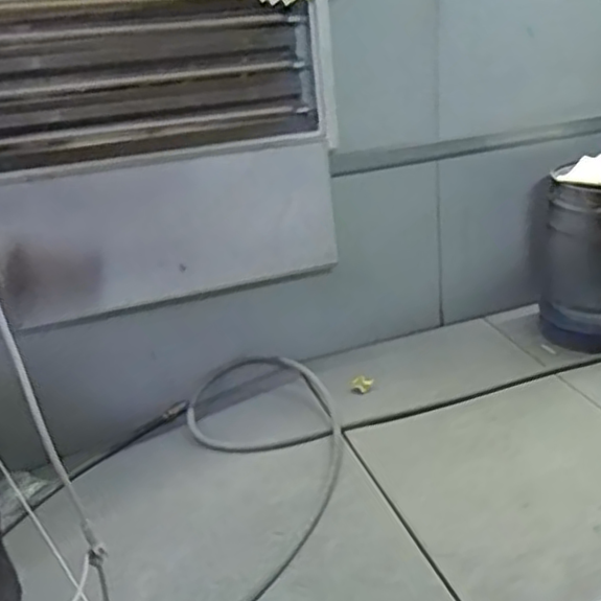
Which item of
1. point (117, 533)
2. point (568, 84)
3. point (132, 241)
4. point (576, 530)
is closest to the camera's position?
point (576, 530)

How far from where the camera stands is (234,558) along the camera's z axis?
1129 millimetres

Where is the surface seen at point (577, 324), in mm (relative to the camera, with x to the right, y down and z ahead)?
(619, 53, 1487)

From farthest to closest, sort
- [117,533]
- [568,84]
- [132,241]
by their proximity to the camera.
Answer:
[568,84] > [132,241] > [117,533]

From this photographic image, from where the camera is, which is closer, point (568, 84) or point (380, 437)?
point (380, 437)

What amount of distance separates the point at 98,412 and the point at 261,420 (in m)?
0.384

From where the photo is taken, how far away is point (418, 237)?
171.8 cm

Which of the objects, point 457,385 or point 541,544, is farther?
point 457,385

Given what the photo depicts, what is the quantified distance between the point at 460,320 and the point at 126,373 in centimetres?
77.6

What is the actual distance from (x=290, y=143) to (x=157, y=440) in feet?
2.136

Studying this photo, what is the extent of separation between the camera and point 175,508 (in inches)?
49.72

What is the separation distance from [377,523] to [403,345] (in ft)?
1.782

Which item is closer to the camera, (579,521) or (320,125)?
(579,521)

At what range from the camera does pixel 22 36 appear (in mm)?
1242

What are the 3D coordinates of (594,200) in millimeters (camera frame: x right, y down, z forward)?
(591, -201, 1365)

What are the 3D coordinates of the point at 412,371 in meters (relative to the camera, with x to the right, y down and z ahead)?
(0.248, 0.159, 1.505)

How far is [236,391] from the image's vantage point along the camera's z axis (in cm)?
152.5

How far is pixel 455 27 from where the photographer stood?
1704 millimetres

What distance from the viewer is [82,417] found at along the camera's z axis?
1.587 meters

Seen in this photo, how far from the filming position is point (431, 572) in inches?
39.15

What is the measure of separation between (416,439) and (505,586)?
412mm

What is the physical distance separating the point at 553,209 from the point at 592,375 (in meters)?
0.361

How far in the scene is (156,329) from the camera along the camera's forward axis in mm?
1598
